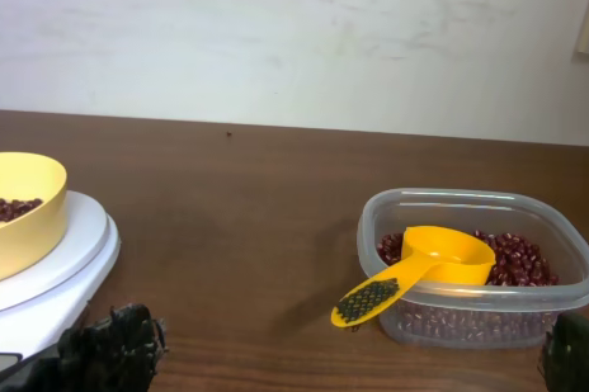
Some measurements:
Which way must you shift to be aligned with the container at (453, 316): left or right?
Hmm, right.
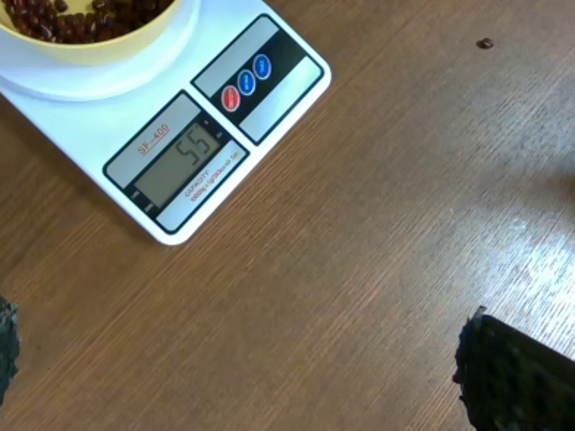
Which way must you shift to be aligned with the scale at (165, 120): left or right?
Hmm, left.
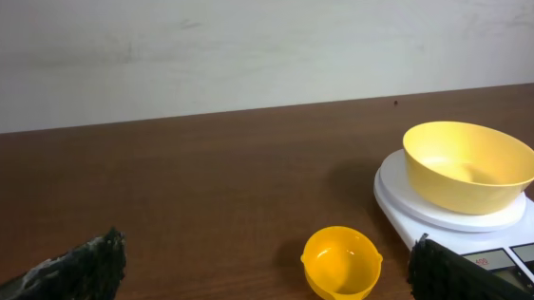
Which way must you shift to be aligned with the bowl at (473, 166): left or right?
Hmm, right.
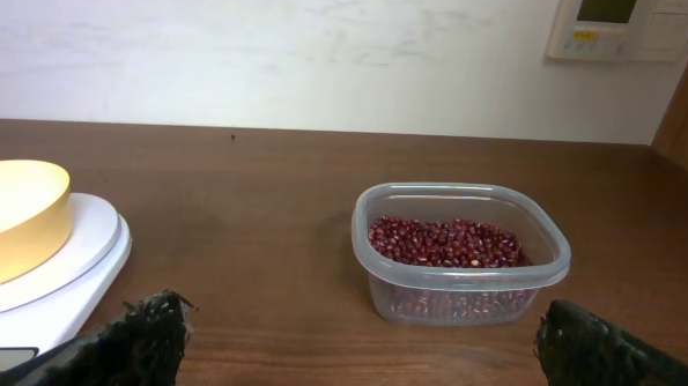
Which way must you shift to be aligned with the scale at (50, 298): left or right?
Hmm, left.
